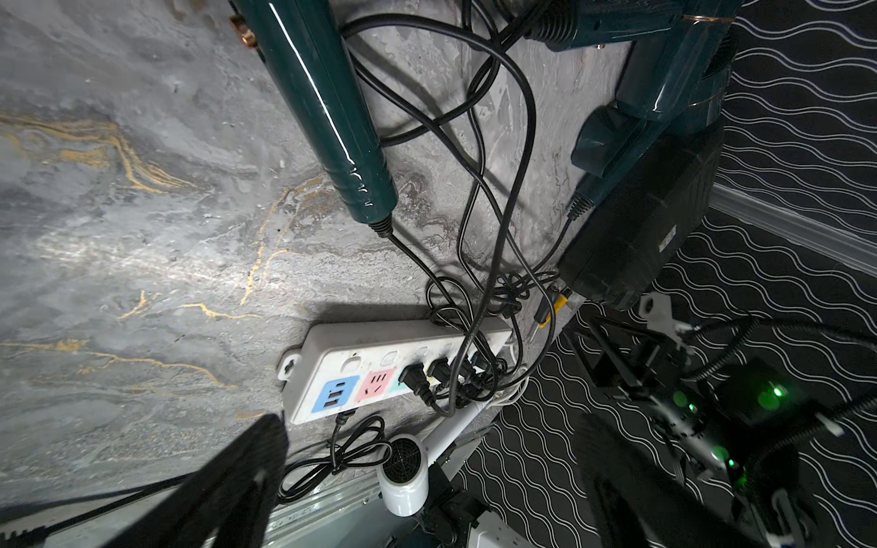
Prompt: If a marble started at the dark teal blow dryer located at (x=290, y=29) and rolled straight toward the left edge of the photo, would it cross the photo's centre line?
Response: no

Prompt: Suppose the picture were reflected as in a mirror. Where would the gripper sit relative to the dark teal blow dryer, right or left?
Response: left

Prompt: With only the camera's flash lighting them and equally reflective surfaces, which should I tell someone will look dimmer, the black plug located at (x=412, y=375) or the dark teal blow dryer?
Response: the black plug

